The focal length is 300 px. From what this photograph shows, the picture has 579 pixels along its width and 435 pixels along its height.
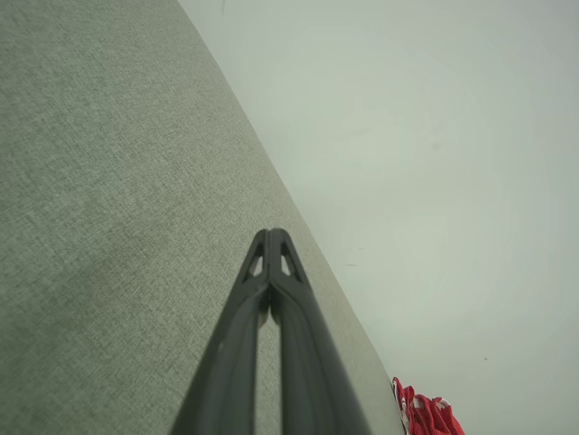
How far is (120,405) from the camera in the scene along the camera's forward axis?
0.12 meters

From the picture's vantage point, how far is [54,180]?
0.12 m

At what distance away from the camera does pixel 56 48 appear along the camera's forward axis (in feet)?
0.47

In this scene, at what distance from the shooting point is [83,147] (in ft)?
0.46

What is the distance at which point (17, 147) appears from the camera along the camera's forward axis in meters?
0.11

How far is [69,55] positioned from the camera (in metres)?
0.15

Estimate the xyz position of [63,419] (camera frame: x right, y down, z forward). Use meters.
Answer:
(-0.082, 0.074, 0.098)

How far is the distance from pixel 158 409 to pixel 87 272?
73 millimetres

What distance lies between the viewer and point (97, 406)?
11.0cm

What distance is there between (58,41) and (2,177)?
0.310 ft

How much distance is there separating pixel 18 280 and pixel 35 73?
4.01 inches

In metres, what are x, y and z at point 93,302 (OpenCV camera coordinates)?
(-0.086, 0.037, 0.121)

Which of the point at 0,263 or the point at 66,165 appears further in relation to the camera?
the point at 66,165

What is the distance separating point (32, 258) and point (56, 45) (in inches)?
4.76

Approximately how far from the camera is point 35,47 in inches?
5.18

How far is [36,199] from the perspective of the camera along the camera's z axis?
0.368ft

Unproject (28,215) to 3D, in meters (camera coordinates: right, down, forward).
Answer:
(-0.106, -0.001, 0.107)

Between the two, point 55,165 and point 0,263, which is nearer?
point 0,263

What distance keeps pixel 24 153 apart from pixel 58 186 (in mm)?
19

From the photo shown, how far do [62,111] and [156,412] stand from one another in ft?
0.51
